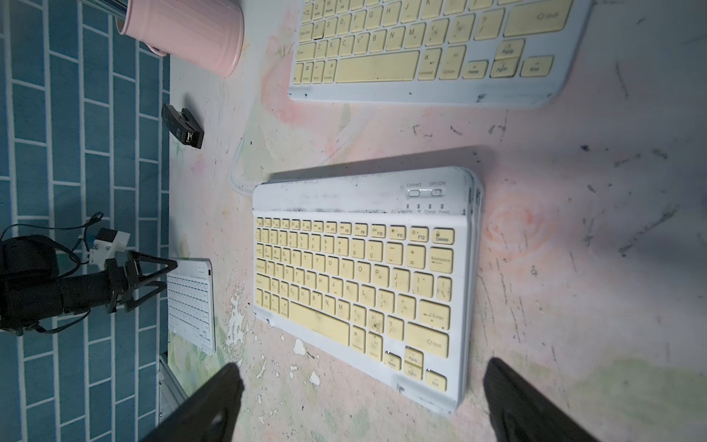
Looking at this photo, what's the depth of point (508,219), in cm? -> Roughly 15.3 centimetres.
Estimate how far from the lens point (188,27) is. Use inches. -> Roughly 11.9 inches.
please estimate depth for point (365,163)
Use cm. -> Roughly 22.0 centimetres.
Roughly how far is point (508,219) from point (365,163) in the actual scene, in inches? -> Roughly 4.7 inches.
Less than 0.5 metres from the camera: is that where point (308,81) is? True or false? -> True.
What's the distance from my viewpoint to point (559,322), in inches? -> Roughly 5.4 inches.
